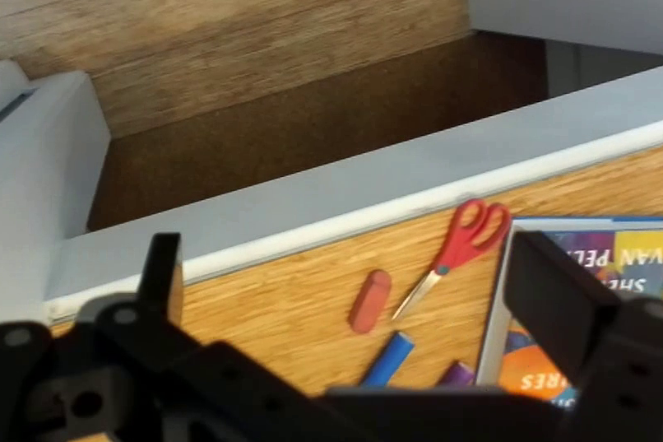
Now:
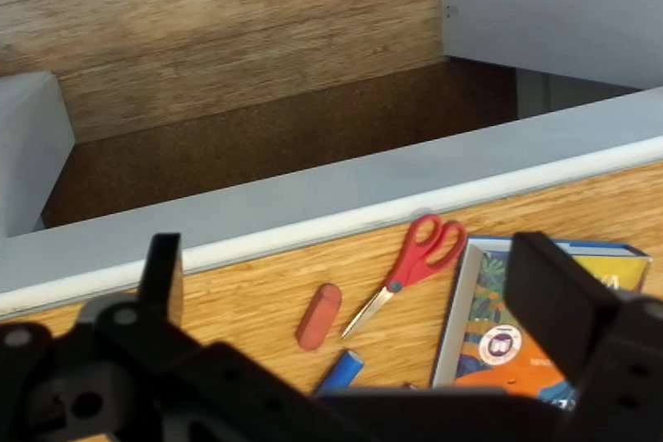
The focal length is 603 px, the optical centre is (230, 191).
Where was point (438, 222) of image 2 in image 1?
[483, 206]
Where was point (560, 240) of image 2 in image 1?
[602, 216]
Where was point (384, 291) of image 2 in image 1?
[432, 274]
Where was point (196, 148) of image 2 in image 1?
[228, 137]
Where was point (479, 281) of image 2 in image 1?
hidden
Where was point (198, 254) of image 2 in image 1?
[252, 248]
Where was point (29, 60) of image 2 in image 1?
[61, 61]
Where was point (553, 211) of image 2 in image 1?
[595, 189]
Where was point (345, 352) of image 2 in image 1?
[395, 334]
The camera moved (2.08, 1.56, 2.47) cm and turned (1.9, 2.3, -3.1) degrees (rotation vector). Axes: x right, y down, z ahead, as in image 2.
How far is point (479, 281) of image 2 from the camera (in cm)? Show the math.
Match in image 1: hidden, so can't triangulate
Depth by eye ≈ 48.9 cm
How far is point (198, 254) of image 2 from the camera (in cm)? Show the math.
Match in image 1: (252, 248)
Lens distortion: small
Without the rotation = (252, 248) rotated by (-1.9, -2.3, 3.1) degrees = (224, 269)
Parallax in x = 224 − 198 = 26 px
Pixels from centre = 224 − 230 = -6 px
Depth = (focal length × move right − pixels from centre × move ahead) / parallax = (603 × 2.08 − (-6) × 2.47) / 26 = (1254.24 − (-14.82)) / 26 = 1269.06 / 26 = 48.8 cm
